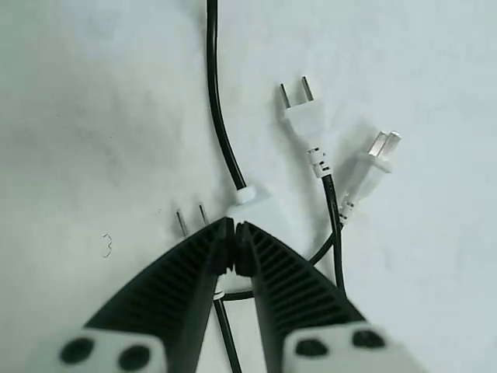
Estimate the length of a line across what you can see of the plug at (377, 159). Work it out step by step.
Real span ~ 4.8 cm
Endpoints: (341, 201), (399, 135)
Span in pixels = sqrt((399 - 341)**2 + (201 - 135)**2) = 88 px
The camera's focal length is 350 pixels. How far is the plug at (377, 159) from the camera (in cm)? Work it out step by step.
Depth = focal length * real span / span in pixels = 350 * 4.8 / 88 = 19.1 cm
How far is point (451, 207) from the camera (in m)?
0.21
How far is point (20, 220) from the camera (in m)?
0.19
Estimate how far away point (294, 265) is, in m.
0.11
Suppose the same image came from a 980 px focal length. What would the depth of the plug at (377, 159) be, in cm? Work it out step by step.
Depth = focal length * real span / span in pixels = 980 * 4.8 / 88 = 53.5 cm
